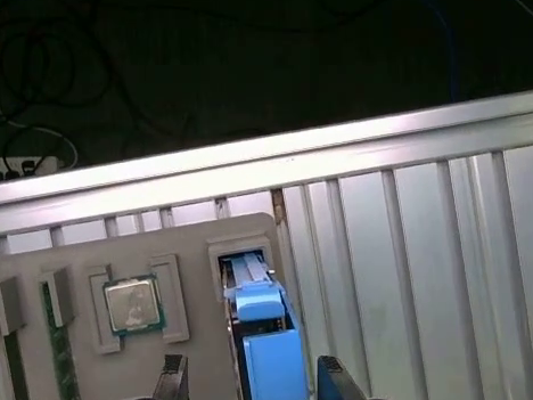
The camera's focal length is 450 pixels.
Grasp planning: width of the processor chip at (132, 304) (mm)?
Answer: I'd put it at 36 millimetres.
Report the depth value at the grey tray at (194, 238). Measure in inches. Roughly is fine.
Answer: I'd say 12 inches.
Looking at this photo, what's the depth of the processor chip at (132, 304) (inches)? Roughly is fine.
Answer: 12 inches from the camera.
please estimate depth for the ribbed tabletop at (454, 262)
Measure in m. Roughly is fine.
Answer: It's about 0.32 metres away.
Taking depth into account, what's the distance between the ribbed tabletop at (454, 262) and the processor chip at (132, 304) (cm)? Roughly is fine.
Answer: 23 centimetres
